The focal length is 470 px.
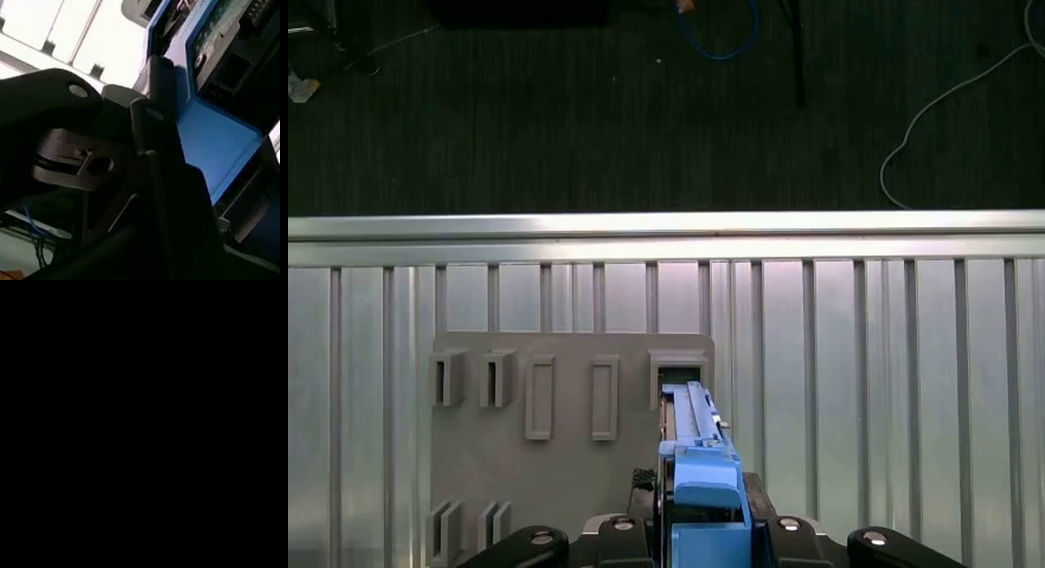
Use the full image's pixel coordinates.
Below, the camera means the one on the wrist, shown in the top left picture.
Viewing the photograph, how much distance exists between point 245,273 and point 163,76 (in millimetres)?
76

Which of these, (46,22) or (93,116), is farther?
(46,22)

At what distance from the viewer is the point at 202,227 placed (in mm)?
82

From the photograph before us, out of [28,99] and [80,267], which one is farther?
[28,99]

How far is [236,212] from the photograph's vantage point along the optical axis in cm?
13.2

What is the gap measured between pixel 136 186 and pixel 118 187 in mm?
19

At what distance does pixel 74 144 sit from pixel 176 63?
0.209 ft

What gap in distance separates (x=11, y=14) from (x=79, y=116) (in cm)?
26.6

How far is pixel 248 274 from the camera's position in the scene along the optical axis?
0.086 meters

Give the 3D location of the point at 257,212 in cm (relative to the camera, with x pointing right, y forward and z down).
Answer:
(3.1, 12.4, 1.9)

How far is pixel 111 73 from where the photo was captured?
1.196 ft

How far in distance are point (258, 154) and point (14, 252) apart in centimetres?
133.9

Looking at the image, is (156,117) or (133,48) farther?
(133,48)

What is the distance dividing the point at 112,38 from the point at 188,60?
0.213 m

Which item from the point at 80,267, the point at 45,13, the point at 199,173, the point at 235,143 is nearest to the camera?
the point at 80,267

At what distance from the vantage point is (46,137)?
10.4 cm

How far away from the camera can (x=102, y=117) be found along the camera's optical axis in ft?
0.378

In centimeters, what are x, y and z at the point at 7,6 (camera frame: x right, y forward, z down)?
(-9.6, 34.4, -9.7)

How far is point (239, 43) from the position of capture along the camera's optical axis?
120mm

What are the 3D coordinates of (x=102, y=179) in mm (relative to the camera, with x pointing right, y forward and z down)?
(-9, 112, 9)

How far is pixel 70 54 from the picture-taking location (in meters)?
0.359

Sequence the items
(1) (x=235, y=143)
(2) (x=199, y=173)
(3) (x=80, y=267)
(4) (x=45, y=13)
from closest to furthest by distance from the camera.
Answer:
(3) (x=80, y=267) → (2) (x=199, y=173) → (1) (x=235, y=143) → (4) (x=45, y=13)

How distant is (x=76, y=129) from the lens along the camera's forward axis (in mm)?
108
